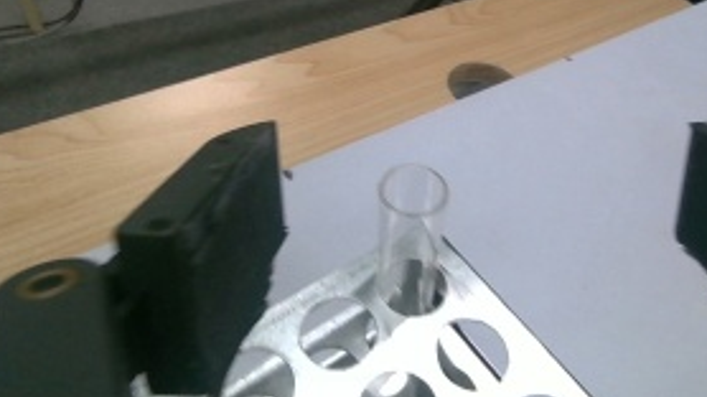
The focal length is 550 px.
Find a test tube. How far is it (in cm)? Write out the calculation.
Position in the image: (410, 184)
Edge pixels: (381, 238), (442, 240)
Size in pixels = sqrt((442 - 381)**2 + (240 - 238)**2) = 61 px
True size ~ 1.4 cm
Distance = focal length * true size / size in pixels = 550 * 1.4 / 61 = 12.6 cm
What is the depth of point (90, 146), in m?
0.276
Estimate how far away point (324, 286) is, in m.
0.141
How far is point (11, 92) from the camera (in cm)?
116.4
